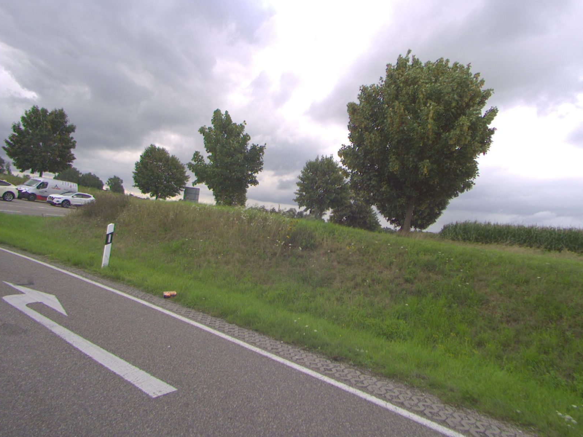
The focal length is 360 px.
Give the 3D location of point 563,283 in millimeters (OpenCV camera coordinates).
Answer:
(4630, 1069, 5977)

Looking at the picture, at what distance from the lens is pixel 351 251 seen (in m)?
8.66

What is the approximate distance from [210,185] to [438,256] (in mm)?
16406

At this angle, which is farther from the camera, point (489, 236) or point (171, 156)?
point (171, 156)

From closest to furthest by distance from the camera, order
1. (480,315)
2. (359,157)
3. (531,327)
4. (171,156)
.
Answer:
(531,327)
(480,315)
(359,157)
(171,156)

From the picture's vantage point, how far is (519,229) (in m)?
22.9

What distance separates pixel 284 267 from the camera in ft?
29.2

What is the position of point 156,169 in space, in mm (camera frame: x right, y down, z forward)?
(-22123, -7689, 59787)

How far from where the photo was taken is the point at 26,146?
44.7 m

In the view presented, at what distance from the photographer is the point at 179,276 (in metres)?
8.96

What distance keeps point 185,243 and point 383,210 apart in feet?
97.4

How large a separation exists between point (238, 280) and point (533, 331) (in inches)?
239

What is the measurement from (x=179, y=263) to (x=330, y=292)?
15.4 feet

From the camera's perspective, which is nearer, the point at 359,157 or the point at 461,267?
the point at 461,267

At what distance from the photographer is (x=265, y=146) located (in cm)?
2244

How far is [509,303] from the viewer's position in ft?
19.5

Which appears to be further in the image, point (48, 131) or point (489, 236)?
point (48, 131)

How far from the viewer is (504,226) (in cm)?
2399

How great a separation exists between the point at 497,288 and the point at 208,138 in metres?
18.4

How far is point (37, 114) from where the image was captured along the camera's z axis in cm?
4680

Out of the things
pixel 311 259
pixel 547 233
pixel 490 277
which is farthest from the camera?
pixel 547 233

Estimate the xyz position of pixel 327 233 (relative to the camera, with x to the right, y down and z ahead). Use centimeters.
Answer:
(99, 39, 974)

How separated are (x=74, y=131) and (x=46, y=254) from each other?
47.4 metres
